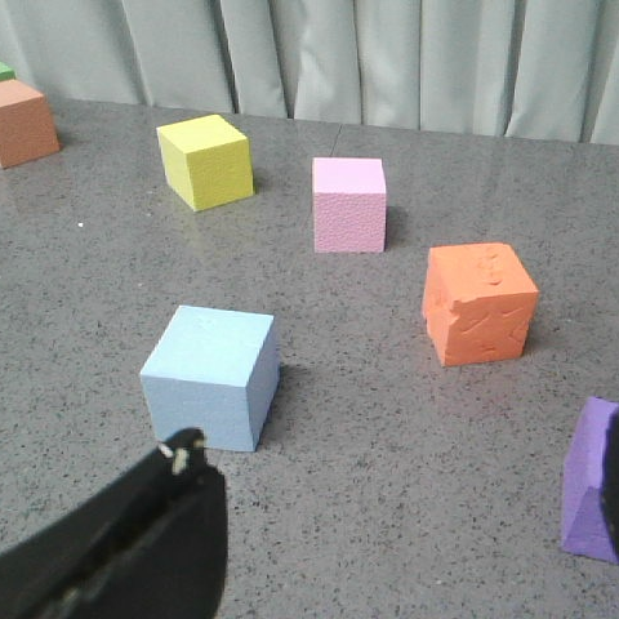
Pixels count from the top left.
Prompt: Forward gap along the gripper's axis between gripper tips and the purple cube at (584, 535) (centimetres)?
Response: about 16.7 cm

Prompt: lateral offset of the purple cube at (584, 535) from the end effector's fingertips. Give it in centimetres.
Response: 9.3 cm right

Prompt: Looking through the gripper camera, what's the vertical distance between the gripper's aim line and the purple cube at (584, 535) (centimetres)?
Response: 16.0 cm down

